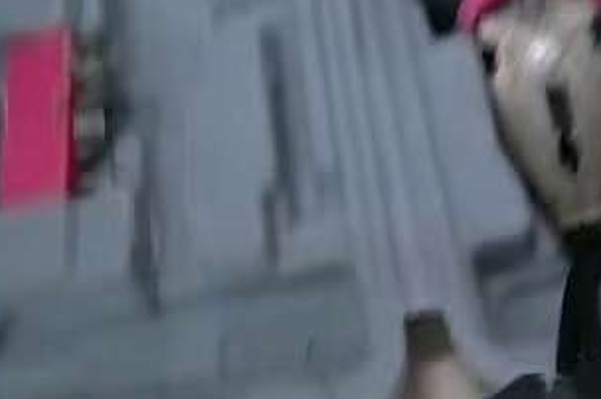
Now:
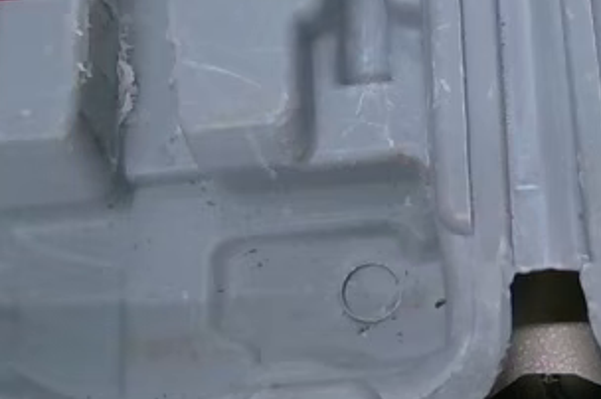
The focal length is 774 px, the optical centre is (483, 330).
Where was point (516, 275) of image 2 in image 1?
[407, 323]
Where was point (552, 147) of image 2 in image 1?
[420, 243]
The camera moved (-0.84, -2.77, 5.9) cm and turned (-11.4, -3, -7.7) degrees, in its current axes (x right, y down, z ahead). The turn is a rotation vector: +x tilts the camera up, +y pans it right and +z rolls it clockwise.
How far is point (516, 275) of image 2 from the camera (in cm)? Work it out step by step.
In image 1: (407, 323)
Lens distortion: small
Corrected for the turn = (407, 323) rotated by (11.4, 3, 7.7) degrees = (459, 160)
Parallax in y = 160 - 275 = -115 px
Pixels from centre = 160 - 330 = -170 px
Depth = (focal length · move down - pixels from centre · move ahead) / parallax = (774 · (-2.77) - (-170) · 5.9) / (-115) = (-2143.98 - (-1003)) / (-115) = -1140.98 / (-115) = 9.9 cm
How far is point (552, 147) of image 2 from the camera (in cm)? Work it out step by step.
In image 1: (420, 243)
Lens distortion: small
Corrected for the turn = (420, 243) rotated by (11.4, 3, 7.7) degrees = (482, 77)
Parallax in x = 482 - 552 = -70 px
Pixels from centre = 482 - 483 = -1 px
Depth = (focal length · move right - pixels from centre · move ahead) / parallax = (774 · (-0.84) - (-1) · 5.9) / (-70) = (-650.16 - (-5.9)) / (-70) = -644.26 / (-70) = 9.2 cm
